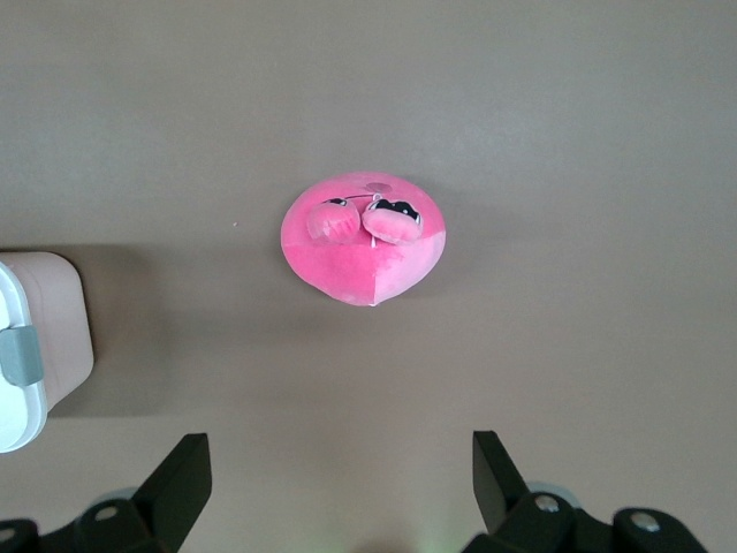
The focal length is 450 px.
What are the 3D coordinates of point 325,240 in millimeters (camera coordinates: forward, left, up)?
(410, 42, 35)

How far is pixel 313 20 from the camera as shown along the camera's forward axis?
0.536 metres

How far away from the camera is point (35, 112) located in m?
0.573

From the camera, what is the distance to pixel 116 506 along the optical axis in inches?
4.12

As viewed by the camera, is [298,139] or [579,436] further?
[579,436]

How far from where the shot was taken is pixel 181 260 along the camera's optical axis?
608 millimetres

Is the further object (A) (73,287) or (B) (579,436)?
(B) (579,436)

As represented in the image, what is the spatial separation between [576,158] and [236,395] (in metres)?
0.564

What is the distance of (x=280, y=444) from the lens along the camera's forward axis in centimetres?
66.1

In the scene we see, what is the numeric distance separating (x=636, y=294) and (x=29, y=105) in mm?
834

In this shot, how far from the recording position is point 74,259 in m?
0.613

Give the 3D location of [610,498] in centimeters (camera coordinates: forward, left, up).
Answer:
(65.8, -35.7, -32.8)

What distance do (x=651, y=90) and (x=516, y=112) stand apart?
0.163 metres

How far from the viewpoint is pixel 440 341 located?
617 millimetres

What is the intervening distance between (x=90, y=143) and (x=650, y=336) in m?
0.792

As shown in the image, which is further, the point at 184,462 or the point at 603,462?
the point at 603,462

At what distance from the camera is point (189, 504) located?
139 millimetres
